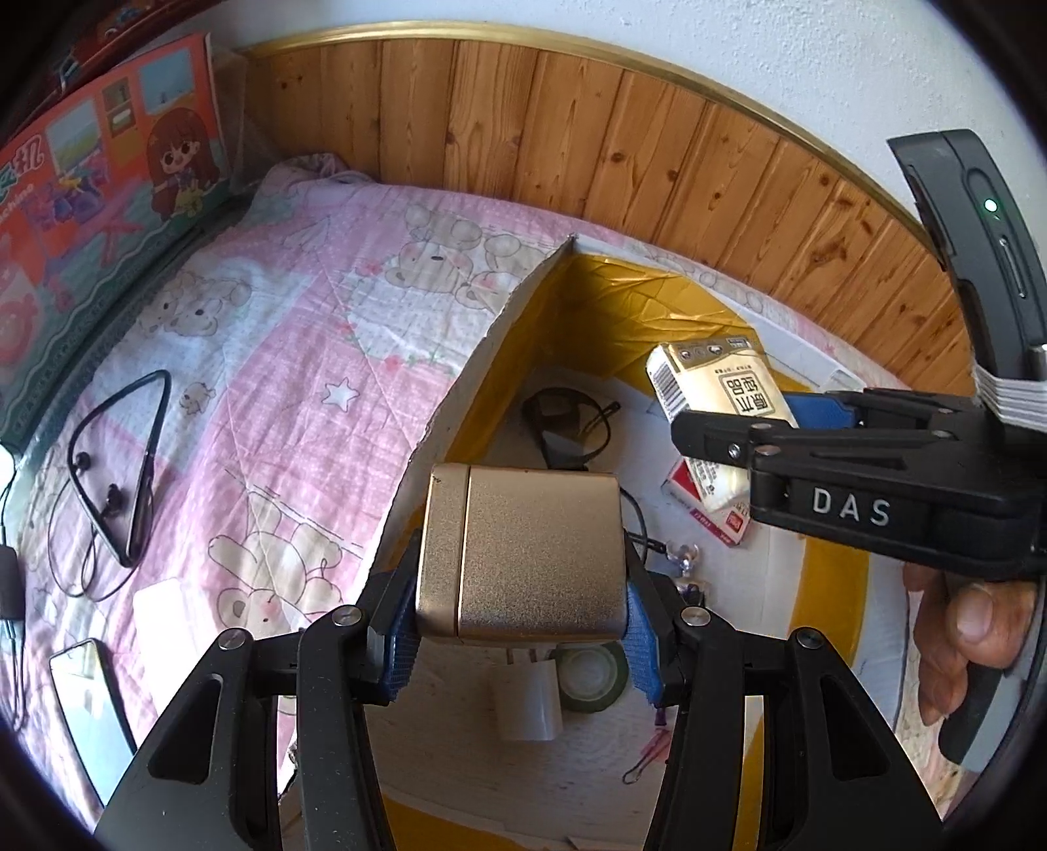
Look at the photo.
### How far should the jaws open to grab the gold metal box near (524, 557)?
5.1 cm.

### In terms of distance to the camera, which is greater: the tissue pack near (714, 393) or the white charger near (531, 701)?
The white charger.

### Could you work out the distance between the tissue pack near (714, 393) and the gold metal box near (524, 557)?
10.8 cm.

